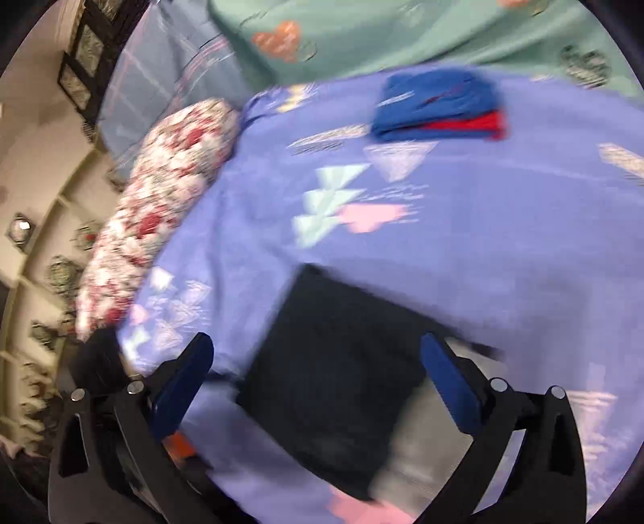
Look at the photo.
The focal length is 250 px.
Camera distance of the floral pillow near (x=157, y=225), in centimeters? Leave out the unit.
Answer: 53.7
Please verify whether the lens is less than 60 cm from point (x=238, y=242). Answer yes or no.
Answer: Yes
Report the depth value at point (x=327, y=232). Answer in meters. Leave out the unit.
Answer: 0.353
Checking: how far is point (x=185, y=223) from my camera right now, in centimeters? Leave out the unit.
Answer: 58.5
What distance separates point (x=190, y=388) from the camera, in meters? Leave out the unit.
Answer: 0.081
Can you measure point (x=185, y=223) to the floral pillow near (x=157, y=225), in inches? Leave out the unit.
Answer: 3.1
